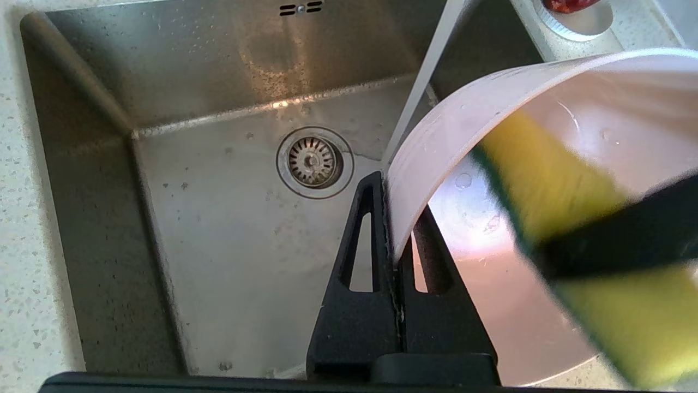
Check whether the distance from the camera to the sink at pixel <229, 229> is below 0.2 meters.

No.

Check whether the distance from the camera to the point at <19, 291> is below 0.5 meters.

Yes.

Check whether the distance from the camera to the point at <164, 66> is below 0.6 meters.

Yes.

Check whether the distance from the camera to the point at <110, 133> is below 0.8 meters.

Yes.

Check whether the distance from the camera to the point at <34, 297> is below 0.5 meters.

Yes.

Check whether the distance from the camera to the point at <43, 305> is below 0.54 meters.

Yes.

